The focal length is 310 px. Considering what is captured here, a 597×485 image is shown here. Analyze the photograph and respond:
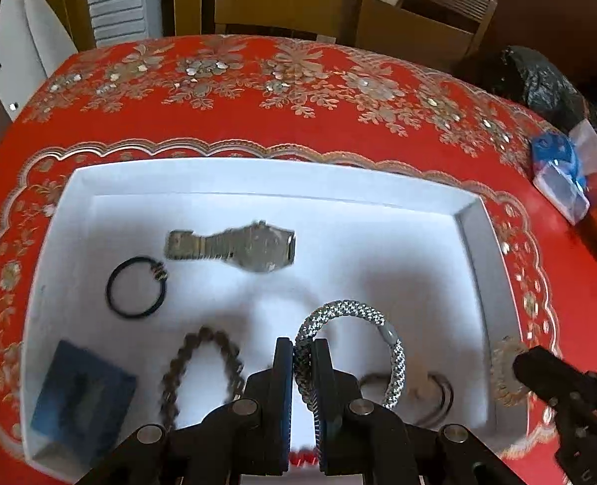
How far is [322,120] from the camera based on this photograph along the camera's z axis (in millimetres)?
291

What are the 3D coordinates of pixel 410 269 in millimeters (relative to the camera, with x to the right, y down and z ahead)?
(86, 20, 224)

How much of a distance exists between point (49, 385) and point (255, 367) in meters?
0.127

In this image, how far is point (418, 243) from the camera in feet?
0.779

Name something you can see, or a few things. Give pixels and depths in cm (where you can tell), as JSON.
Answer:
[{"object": "white tray", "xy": [253, 174], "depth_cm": 21.5}, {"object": "brown bead bracelet", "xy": [198, 353]}, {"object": "wristwatch", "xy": [249, 246], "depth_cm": 19.6}, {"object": "silver braided bracelet", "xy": [352, 312]}]

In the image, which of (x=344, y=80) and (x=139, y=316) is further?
(x=344, y=80)

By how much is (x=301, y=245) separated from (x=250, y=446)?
0.162 m

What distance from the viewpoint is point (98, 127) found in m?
0.248

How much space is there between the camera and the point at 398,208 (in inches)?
9.85

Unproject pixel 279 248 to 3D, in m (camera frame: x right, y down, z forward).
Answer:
(-0.012, 0.004, 0.199)

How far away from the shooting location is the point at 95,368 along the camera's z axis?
13.2cm

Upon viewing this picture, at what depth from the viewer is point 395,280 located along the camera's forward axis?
21.7cm

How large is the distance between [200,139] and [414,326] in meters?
0.233

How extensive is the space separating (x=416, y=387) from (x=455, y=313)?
0.072 meters

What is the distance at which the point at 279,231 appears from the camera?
20.2 centimetres

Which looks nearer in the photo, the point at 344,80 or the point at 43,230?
the point at 43,230

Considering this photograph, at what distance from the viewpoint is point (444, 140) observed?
1.053 ft

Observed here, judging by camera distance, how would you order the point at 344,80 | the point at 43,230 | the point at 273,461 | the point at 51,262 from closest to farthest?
1. the point at 273,461
2. the point at 51,262
3. the point at 43,230
4. the point at 344,80
